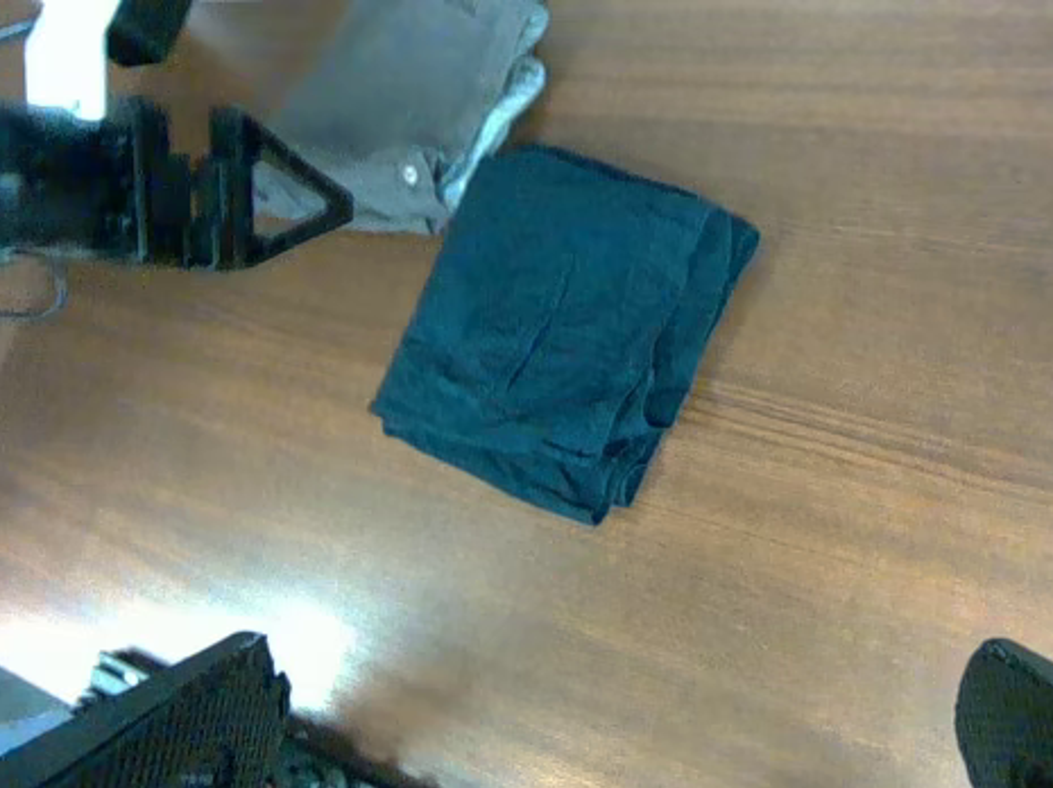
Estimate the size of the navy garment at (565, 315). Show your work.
Physical size ≈ 26.8 cm
Endpoints: (489, 481), (631, 175)
Size in the image = √((631 − 489)² + (481 − 175)²) = 337 px
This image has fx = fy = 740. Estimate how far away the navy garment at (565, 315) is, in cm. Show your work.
Distance = focal length × physical size ÷ size in the image = 740 × 26.8 ÷ 337 = 58.8 cm
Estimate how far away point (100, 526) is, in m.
0.727
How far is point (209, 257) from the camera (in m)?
0.305
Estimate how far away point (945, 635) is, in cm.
46.9
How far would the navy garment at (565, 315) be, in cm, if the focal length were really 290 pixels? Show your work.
Distance = focal length × physical size ÷ size in the image = 290 × 26.8 ÷ 337 = 23.1 cm
